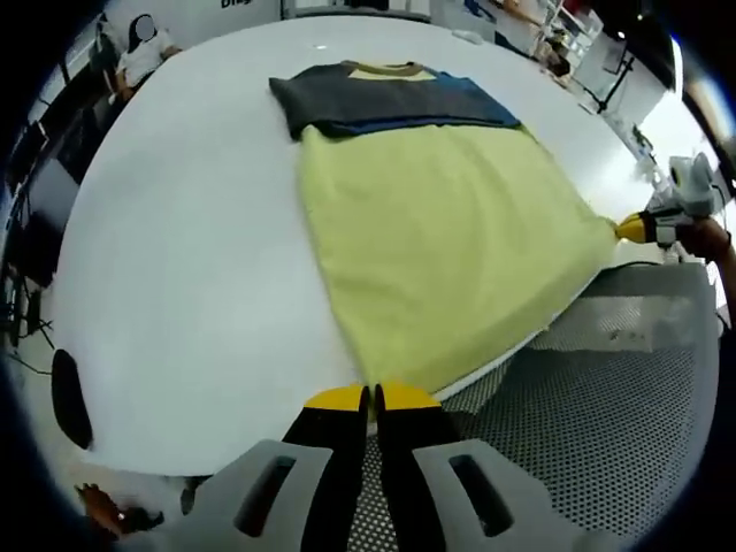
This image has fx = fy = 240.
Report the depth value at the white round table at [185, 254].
In camera coordinates, the white round table at [185, 254] has a depth of 14.3 centimetres.

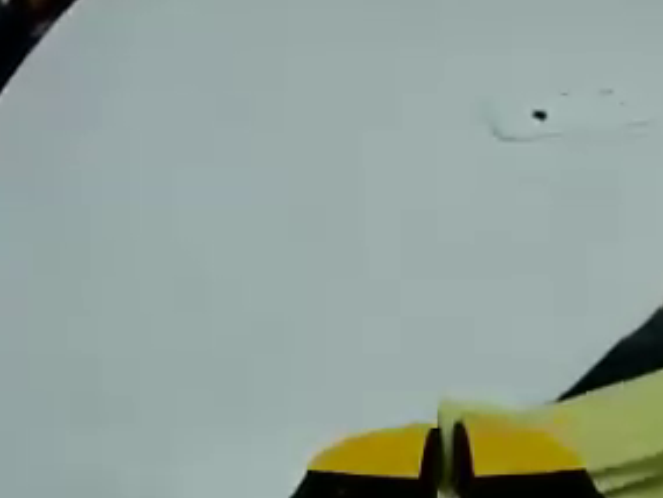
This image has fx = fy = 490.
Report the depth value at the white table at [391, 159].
In camera coordinates, the white table at [391, 159] has a depth of 26.9 centimetres.

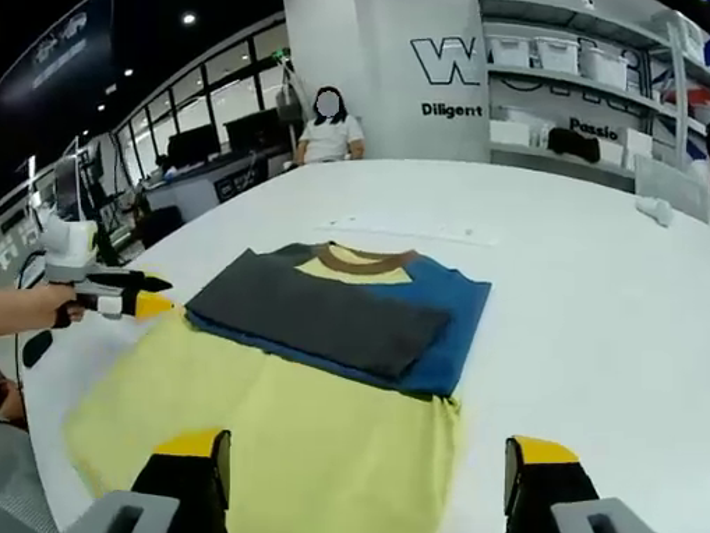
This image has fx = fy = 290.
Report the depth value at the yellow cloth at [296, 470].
In camera coordinates, the yellow cloth at [296, 470] has a depth of 15.0 centimetres.

